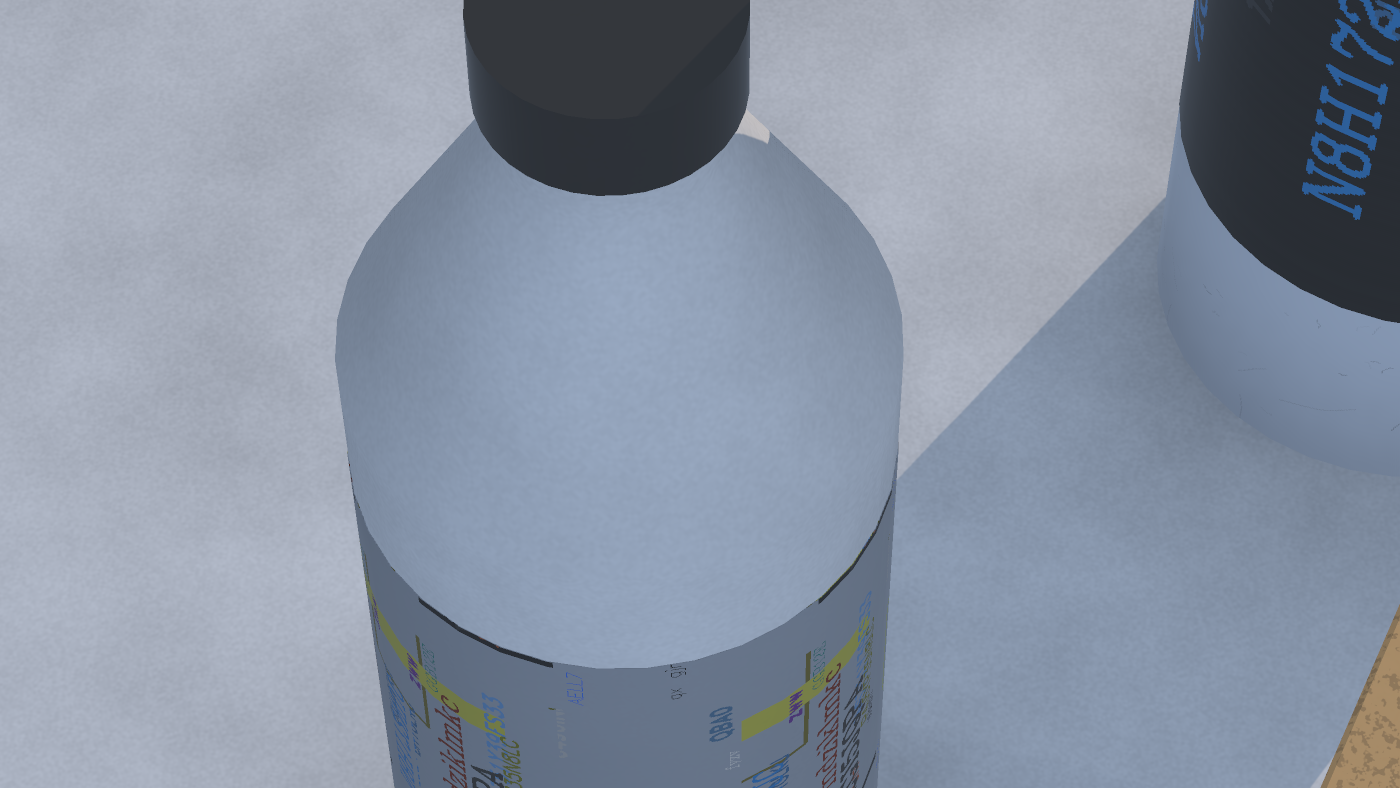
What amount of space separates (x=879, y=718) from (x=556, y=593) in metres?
0.09

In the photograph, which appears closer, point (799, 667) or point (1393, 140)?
point (799, 667)

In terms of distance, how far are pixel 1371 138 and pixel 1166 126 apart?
0.10 m

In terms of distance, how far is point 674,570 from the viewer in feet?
1.49

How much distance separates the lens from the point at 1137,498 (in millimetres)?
623

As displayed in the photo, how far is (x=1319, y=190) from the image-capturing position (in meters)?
0.58

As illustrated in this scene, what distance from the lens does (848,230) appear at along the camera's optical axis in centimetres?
46.7

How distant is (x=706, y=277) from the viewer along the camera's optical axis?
0.44 metres

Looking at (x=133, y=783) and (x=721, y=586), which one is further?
(x=133, y=783)

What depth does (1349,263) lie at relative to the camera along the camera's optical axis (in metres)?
0.58

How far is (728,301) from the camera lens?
1.448 feet

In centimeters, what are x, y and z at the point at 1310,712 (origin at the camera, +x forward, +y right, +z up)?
(60.2, 9.1, -4.7)

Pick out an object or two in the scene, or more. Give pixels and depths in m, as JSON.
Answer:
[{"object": "bottle", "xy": [623, 425], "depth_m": 0.444}]

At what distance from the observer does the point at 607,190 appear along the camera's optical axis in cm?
42.4

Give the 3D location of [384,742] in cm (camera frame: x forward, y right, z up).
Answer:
(60.0, -4.7, -5.2)

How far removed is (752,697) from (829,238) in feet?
0.20

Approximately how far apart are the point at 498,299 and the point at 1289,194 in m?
0.18
